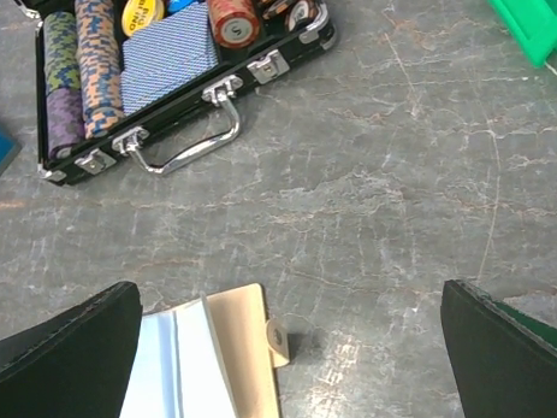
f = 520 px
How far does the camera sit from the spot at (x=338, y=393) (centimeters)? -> The camera is 33.1 centimeters from the spot at (x=338, y=393).
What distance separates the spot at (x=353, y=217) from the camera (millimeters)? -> I'd estimate 372 millimeters.
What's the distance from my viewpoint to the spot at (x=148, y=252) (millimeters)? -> That's 444 millimeters.
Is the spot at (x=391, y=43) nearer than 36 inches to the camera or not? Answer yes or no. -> Yes
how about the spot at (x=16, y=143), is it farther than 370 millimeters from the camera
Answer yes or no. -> Yes
